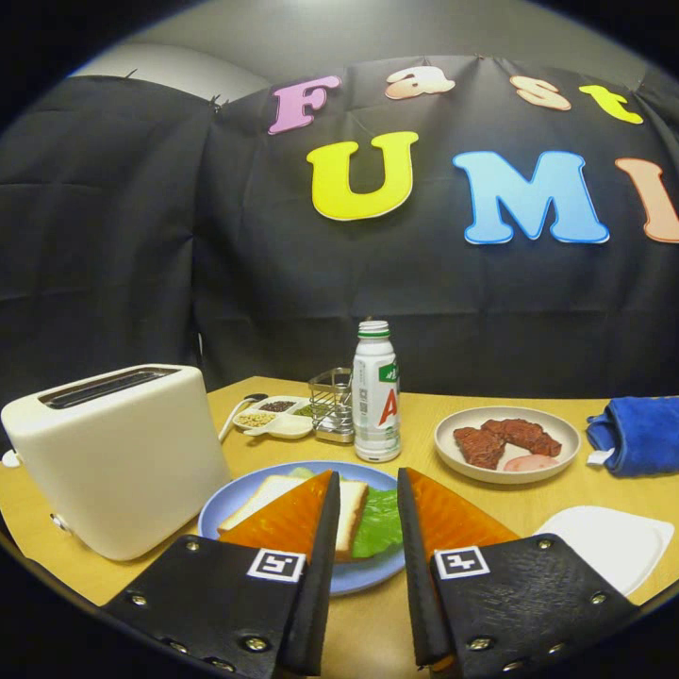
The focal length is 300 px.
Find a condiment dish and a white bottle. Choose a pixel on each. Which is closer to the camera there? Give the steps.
Condiment dish: pixel (273, 415), depth: about 51.1 cm
White bottle: pixel (376, 391), depth: about 36.6 cm
Depths: 36.6 < 51.1
Closer: white bottle
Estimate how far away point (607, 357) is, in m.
0.541
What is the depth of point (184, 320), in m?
0.860
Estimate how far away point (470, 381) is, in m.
0.662
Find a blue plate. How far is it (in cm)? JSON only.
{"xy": [209, 521], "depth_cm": 20.4}
